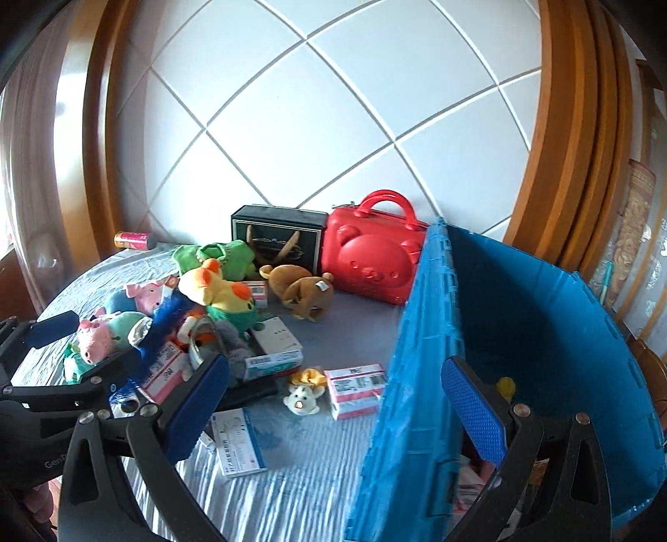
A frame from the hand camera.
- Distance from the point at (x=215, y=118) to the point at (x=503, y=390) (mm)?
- My estimate is 1081mm.
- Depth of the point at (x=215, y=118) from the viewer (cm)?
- That's 63.0cm.
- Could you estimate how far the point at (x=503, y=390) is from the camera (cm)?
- It's 43.7cm away.
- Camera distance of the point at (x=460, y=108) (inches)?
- 22.1in, roughly.
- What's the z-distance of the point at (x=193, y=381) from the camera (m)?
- Its depth is about 0.083m.
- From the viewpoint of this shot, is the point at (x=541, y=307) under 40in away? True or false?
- True.
